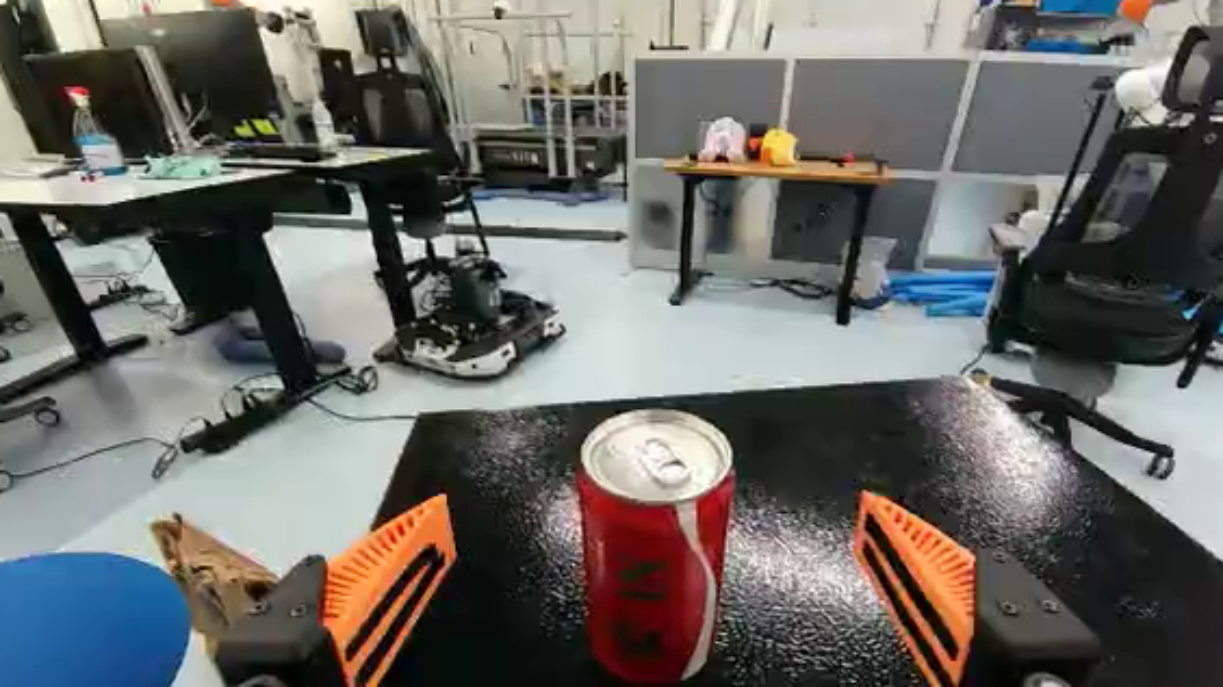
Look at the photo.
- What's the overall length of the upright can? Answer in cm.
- 11.5 cm
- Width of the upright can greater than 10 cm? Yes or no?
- no
